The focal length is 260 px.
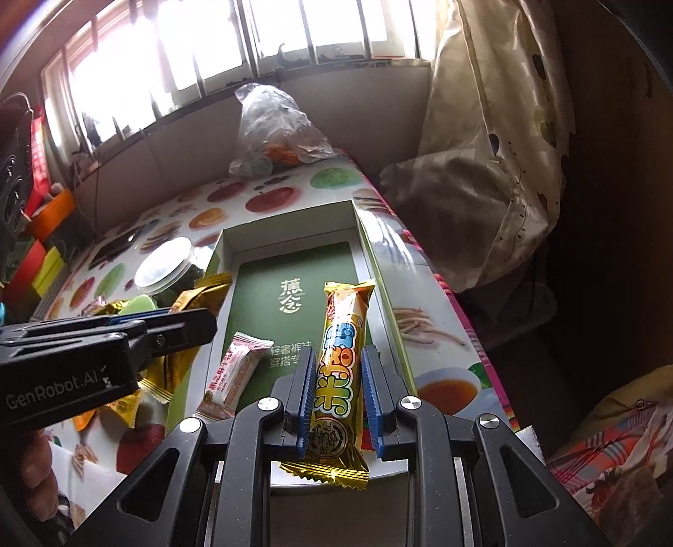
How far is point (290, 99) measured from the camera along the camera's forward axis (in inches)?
15.13

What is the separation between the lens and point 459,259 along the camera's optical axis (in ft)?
1.636

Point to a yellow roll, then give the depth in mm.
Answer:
(341, 370), 114 mm

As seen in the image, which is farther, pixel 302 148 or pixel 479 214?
pixel 479 214

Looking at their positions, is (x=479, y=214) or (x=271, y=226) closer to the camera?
(x=271, y=226)

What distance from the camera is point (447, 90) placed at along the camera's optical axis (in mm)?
445

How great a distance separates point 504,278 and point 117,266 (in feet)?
2.605

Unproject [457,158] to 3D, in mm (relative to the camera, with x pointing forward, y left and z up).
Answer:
(450, -255, 266)

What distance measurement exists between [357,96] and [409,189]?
0.271 meters

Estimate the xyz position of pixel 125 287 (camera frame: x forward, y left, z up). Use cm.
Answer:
(29.9, 32.0, -0.2)

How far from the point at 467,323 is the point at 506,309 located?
44.9 centimetres

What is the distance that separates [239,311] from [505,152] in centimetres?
50.4

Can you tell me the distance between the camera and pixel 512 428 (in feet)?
0.374

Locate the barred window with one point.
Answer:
[236, 46]

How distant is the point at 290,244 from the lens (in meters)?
0.271

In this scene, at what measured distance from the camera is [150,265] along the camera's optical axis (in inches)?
8.06

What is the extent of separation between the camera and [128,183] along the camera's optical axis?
20.17 inches

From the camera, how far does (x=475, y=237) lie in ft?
1.530

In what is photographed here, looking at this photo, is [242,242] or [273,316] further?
[242,242]
